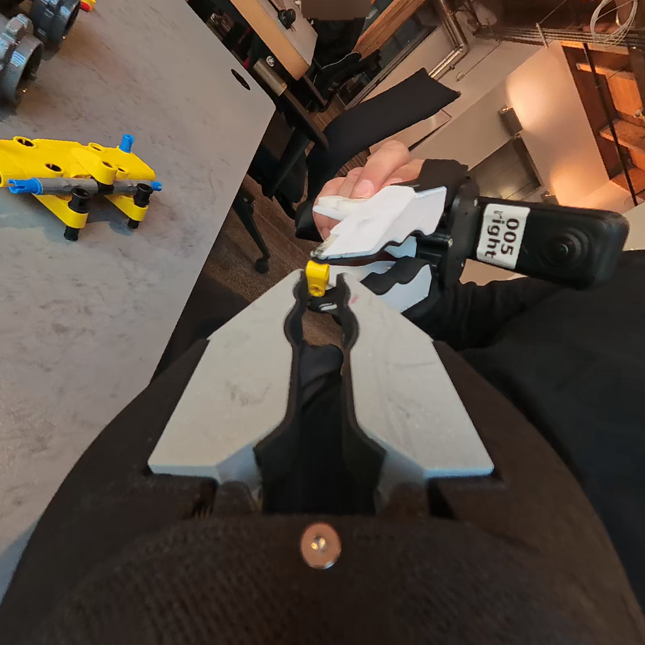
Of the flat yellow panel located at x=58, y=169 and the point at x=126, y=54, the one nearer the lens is the flat yellow panel located at x=58, y=169.
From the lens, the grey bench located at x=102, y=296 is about 14.9 cm away.
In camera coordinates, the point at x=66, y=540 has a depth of 5.6 cm.
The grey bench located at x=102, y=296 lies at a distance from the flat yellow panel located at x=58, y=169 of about 5.6 cm.
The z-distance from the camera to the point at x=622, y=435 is 20.3 cm.
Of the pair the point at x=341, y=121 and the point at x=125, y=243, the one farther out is the point at x=341, y=121.
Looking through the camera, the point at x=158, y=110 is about 26.3 cm away.
